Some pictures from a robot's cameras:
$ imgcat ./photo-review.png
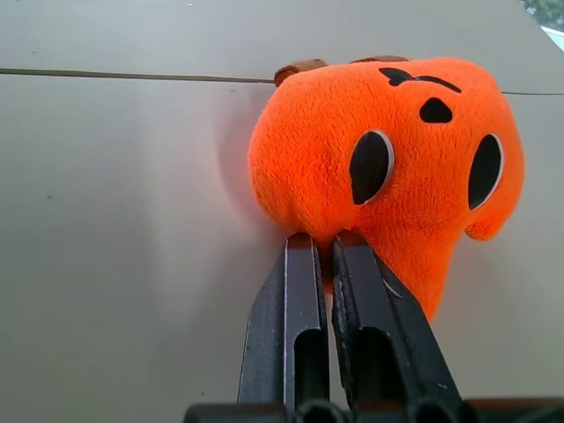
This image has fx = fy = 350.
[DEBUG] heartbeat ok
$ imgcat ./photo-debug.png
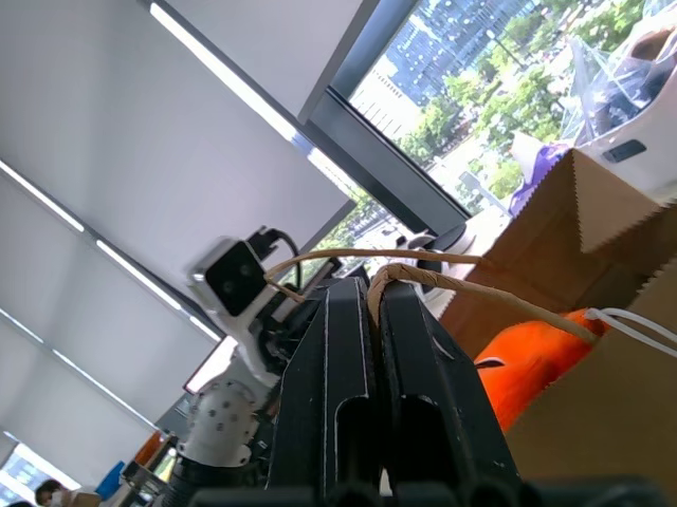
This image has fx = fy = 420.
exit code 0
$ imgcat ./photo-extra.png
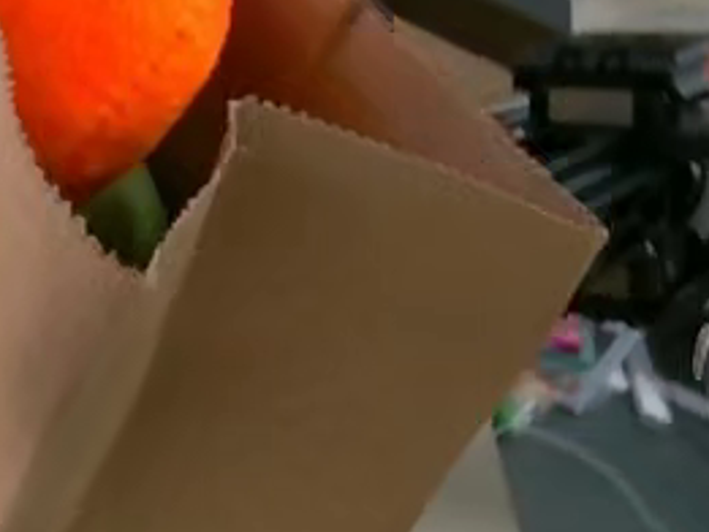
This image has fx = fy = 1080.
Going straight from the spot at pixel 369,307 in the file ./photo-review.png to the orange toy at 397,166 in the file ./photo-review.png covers 45 millimetres.
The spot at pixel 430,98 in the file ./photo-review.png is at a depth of 99 millimetres.
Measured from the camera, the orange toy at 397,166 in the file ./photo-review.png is 96 millimetres away.
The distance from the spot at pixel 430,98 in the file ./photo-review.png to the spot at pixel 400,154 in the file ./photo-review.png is 20 millimetres.
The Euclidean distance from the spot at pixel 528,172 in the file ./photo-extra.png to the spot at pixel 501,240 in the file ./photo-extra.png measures 23 millimetres.
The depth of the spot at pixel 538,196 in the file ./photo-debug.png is 287 millimetres.
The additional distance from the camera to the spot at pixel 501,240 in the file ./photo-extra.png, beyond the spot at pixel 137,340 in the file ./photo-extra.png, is 35 millimetres.
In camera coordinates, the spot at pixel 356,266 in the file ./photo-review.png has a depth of 78 millimetres.
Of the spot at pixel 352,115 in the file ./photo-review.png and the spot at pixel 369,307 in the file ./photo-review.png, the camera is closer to the spot at pixel 369,307 in the file ./photo-review.png.
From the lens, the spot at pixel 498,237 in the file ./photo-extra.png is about 153 millimetres away.
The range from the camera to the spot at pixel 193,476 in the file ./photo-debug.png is 314 millimetres.
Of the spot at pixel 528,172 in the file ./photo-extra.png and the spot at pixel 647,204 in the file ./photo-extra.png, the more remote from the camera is the spot at pixel 647,204 in the file ./photo-extra.png.
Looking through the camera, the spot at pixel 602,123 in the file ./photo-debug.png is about 463 millimetres away.
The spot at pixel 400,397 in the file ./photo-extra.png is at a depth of 167 millimetres.
